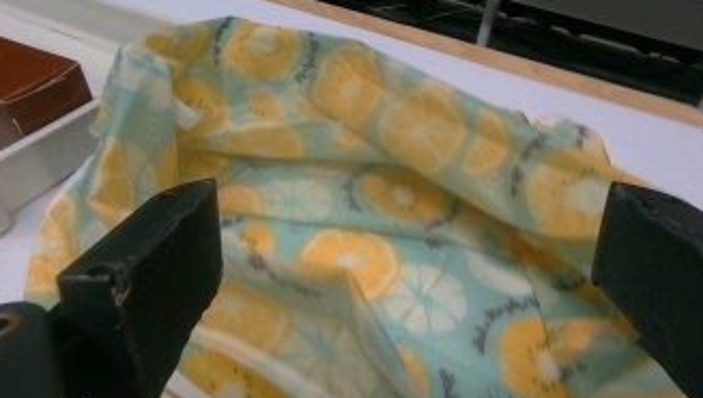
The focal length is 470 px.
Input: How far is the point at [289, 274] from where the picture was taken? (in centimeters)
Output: 14.5 cm
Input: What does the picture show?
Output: Two black gripper jaws are on either side of a crumpled, citrus-patterned bag or sheet on a white table.
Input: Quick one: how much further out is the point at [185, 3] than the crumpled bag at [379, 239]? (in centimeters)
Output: 21.5 cm
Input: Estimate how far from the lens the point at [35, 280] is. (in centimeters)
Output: 21.1 cm
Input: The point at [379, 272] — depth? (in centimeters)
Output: 24.3 cm
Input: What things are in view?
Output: Fruit-patterned bag or sheet, black gripper jaws, brown box, white tray, white table
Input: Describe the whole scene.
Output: A crumpled, thin bag or sheet with a citrus print on a blue-green background lies on a white surface between two black gripper jaws. At the left, a brown box sits in a white tray. The surface has a light wood-coloured edge, with a dark area beyond it.
